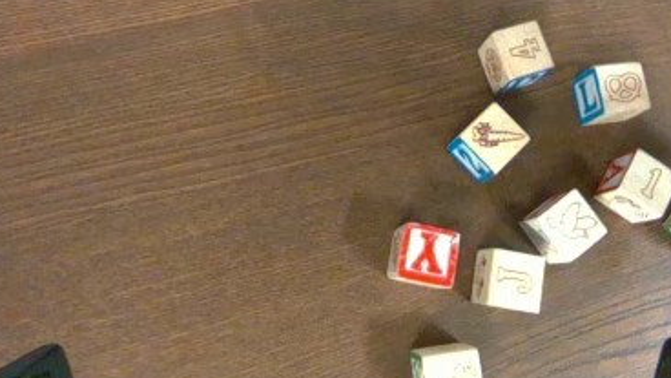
Query: Going sideways from the left border of the picture to the blue-marked cube at 611,94, would the path cross the red-faced cube at 425,245's horizontal position?
Result: yes
Query: A curtain drawn sideways across the camera's view hides the blue-marked cube at 611,94 sooner than the red-faced cube at 425,245. Was it drawn from the left or right?
Result: right
